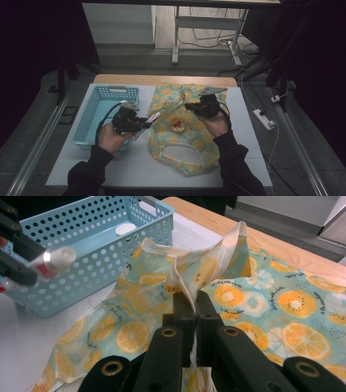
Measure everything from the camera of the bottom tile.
The range from the camera to the point at (x=88, y=287) is 0.30 meters.
The bag at (x=192, y=283) is at a depth of 0.11 meters.
From the camera's viewpoint, the farther of the point at (x=102, y=292) and the point at (x=297, y=274) is the point at (x=102, y=292).
The direct distance between the bag at (x=192, y=283) and the point at (x=297, y=274) works out to 0.25 meters.
The point at (x=49, y=336) sits 0.27 meters from the camera.
From the camera's viewpoint, the farther of the point at (x=99, y=329) and the point at (x=291, y=226) is the point at (x=291, y=226).
The depth at the point at (x=313, y=354) is 0.21 meters.
The point at (x=313, y=354) lies at a distance from the point at (x=88, y=287) of about 0.34 meters.
